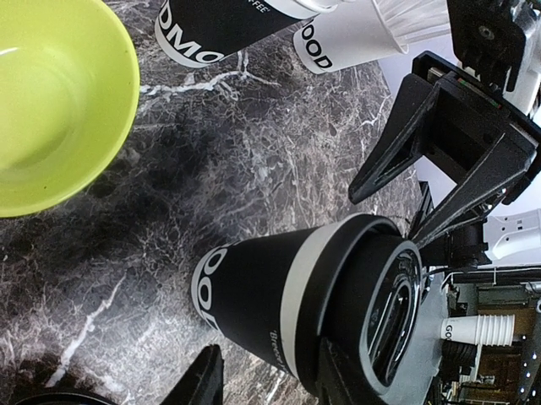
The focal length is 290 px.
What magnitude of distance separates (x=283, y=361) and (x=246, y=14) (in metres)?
0.170

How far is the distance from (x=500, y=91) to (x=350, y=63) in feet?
0.644

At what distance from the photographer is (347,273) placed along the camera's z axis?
0.100 meters

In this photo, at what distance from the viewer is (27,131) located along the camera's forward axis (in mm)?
112

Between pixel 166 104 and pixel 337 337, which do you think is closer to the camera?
pixel 337 337

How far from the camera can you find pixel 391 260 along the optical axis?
100 mm

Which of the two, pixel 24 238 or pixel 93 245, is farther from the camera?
pixel 93 245

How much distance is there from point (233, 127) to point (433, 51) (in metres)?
0.517

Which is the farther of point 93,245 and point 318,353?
point 93,245

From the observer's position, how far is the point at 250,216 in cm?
22.6

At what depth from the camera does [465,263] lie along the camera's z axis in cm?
39.5

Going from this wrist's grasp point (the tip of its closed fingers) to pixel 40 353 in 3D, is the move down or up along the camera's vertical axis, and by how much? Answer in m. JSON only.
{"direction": "down", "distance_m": 0.027}

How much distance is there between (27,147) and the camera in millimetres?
112

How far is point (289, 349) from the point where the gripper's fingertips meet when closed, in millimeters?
11

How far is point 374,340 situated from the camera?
0.099 meters

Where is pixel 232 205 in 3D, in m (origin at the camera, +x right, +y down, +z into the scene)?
(-0.023, 0.001, 0.215)

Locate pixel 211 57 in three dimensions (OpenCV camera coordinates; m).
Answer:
(-0.036, -0.102, 0.183)

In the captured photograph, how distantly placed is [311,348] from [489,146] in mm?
126

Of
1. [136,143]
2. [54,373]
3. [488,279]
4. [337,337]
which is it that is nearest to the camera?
[337,337]

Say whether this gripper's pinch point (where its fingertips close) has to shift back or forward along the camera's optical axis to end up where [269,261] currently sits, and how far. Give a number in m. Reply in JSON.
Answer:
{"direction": "forward", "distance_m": 0.037}

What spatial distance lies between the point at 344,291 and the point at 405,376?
0.528 meters

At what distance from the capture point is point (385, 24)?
217mm

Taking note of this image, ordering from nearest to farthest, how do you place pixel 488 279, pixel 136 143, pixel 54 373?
pixel 54 373 < pixel 136 143 < pixel 488 279

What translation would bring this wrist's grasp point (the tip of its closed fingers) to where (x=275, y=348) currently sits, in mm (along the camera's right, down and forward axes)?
(2, 5, 16)

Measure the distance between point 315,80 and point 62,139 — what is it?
279 mm

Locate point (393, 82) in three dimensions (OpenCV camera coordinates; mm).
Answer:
(288, -268, 560)

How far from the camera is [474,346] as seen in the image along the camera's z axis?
62.2 centimetres
